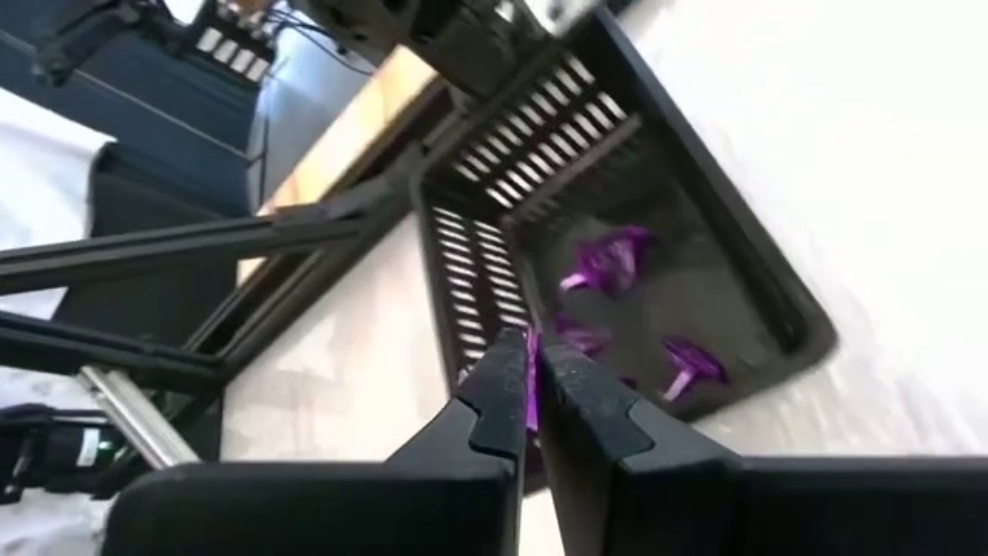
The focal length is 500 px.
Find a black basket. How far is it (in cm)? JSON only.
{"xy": [578, 161], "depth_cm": 23.8}
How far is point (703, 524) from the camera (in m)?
0.042
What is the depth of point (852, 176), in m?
0.164
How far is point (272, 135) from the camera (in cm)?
324.5
